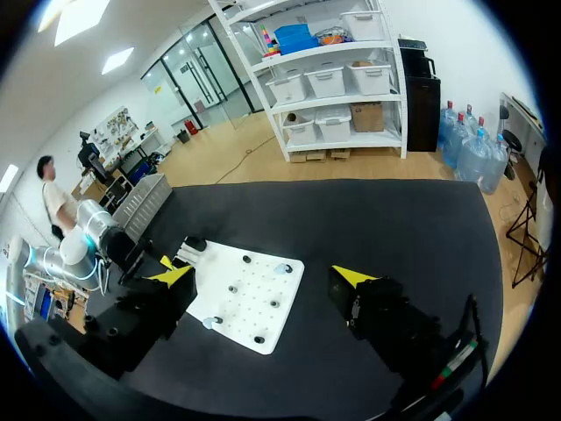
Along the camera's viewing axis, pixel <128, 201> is 2.2 feet out.
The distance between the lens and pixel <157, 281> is 0.2 feet.
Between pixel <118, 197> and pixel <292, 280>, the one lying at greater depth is pixel <118, 197>.
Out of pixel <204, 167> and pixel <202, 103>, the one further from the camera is pixel <202, 103>.
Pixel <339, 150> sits 5.1 feet from the camera.
